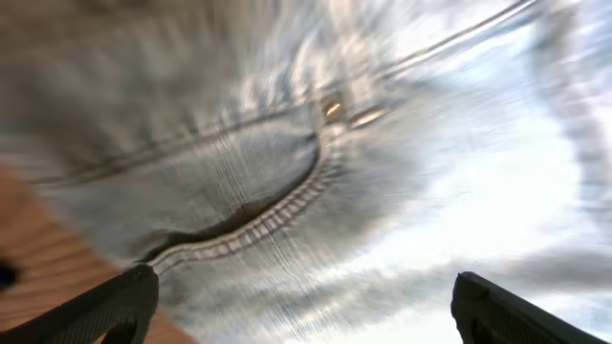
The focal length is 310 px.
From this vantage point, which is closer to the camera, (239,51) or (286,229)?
(239,51)

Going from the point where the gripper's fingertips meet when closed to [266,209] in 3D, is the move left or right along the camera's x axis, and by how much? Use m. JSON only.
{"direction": "left", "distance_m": 0.019}

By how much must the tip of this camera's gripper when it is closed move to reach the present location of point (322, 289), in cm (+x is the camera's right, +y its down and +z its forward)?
(1.0, 3.4, 8.5)

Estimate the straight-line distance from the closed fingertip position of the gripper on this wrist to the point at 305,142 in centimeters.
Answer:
6.3

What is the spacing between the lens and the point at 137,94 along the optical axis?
0.385ft

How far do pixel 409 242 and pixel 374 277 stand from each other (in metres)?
0.03

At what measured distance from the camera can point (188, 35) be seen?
111 mm

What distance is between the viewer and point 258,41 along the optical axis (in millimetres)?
116

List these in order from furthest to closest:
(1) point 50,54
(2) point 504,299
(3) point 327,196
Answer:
(3) point 327,196
(1) point 50,54
(2) point 504,299

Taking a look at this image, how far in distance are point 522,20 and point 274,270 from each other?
16.4 centimetres

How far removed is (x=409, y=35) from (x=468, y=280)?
93 mm

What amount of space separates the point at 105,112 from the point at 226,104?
0.149 ft

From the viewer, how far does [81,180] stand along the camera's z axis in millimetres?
129

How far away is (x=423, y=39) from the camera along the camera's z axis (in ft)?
0.41

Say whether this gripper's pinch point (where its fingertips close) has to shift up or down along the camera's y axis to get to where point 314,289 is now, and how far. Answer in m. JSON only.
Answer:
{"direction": "down", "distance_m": 0.033}

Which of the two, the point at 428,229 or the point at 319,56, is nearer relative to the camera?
the point at 319,56

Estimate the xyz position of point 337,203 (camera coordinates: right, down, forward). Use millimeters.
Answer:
(15, 15, 155)

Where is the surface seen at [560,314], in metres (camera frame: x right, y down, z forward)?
(0.194, 0.108, 0.235)

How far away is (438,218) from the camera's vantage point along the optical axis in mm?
170

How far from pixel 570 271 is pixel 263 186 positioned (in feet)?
0.73

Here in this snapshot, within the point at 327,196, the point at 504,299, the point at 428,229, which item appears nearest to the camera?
the point at 504,299

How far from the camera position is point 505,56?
13.4cm

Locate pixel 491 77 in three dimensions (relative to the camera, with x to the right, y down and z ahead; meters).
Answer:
(0.082, -0.043, 0.137)

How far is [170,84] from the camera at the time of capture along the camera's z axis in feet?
0.39

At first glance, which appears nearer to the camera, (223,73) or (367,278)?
(223,73)

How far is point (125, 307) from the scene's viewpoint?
7.9 cm
